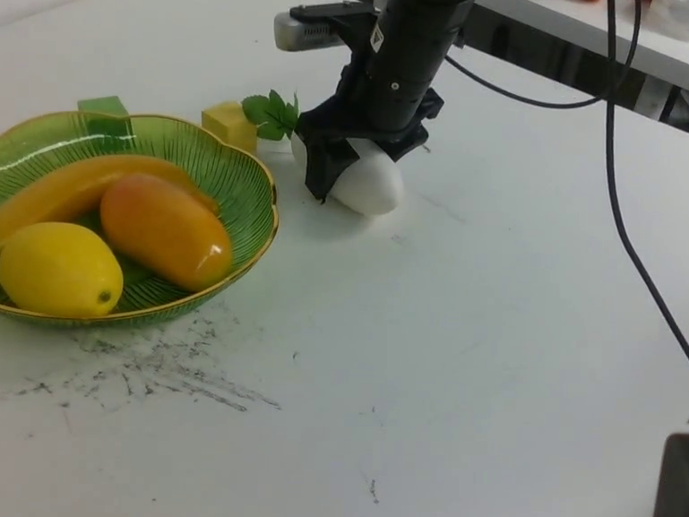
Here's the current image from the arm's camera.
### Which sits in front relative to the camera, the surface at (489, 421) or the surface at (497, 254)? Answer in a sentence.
That would be the surface at (489, 421).

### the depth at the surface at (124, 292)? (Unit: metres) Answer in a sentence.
I'd say 0.599 m.

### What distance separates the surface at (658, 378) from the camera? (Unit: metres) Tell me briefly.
Close to 0.590 m.

